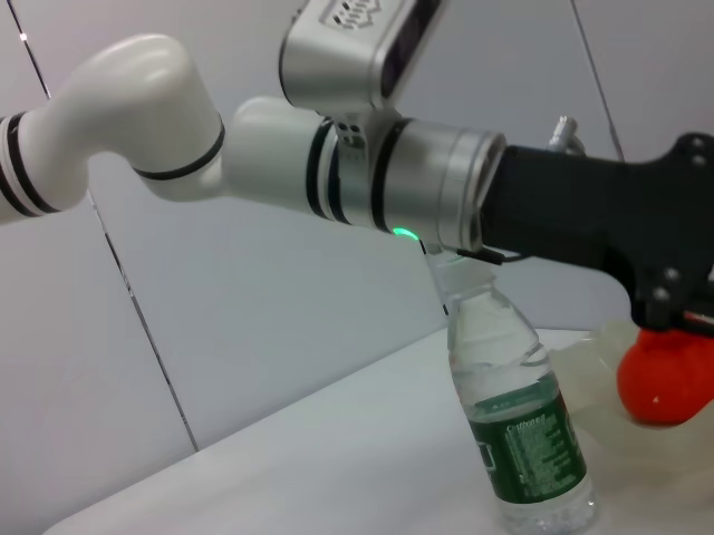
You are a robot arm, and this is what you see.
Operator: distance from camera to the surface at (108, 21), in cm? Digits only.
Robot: 84.1
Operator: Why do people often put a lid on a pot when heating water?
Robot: A lid traps heat, so the water boils faster.
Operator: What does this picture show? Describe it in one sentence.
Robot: A white robot arm with a black gripper reaches over a white table, holding a round red object near a pale dish, with a plastic bottle standing nearby.
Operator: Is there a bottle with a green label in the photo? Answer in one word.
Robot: Yes
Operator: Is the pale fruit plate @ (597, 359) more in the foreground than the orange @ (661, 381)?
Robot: Nope
